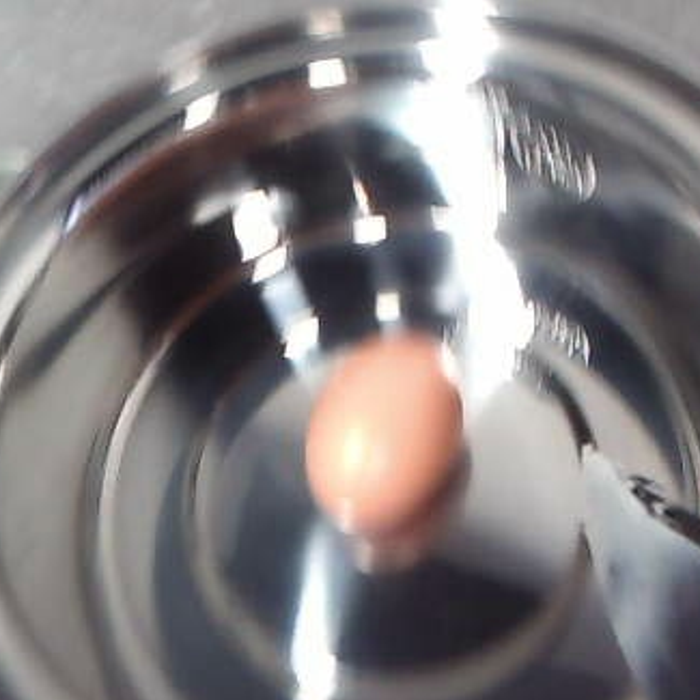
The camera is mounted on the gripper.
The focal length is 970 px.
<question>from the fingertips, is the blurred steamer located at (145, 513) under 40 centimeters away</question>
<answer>yes</answer>
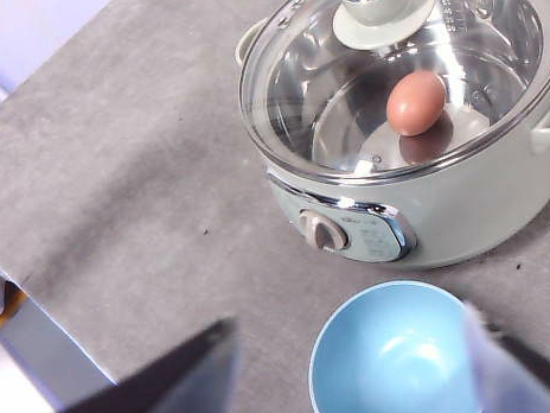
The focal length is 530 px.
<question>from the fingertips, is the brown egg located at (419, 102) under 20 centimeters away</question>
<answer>no</answer>
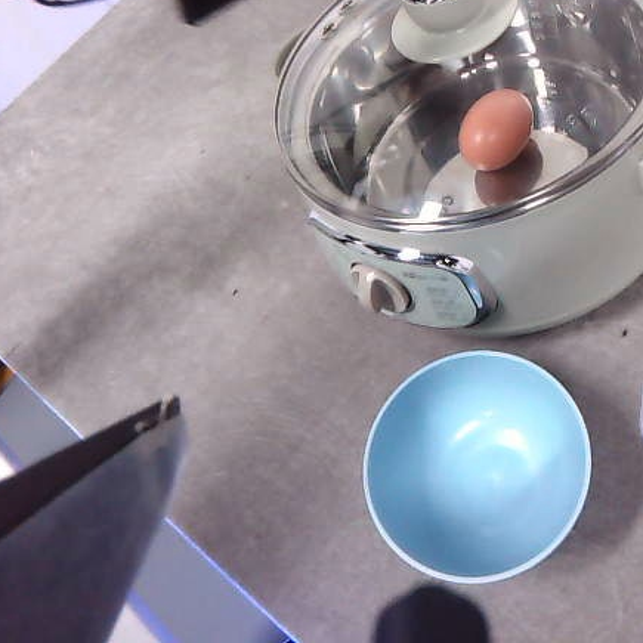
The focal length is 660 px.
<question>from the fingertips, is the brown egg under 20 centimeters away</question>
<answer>no</answer>
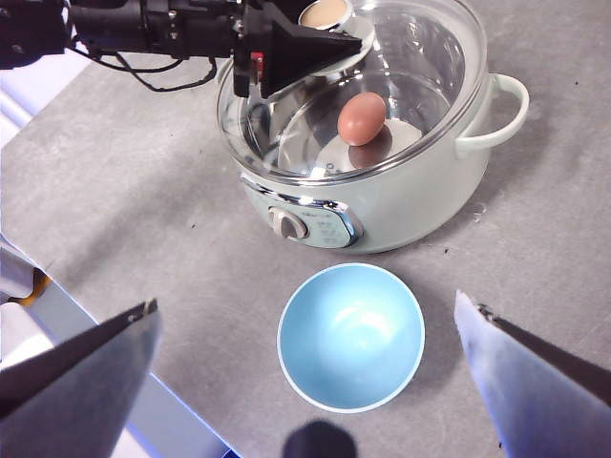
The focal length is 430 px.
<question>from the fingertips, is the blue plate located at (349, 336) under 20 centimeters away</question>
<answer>no</answer>
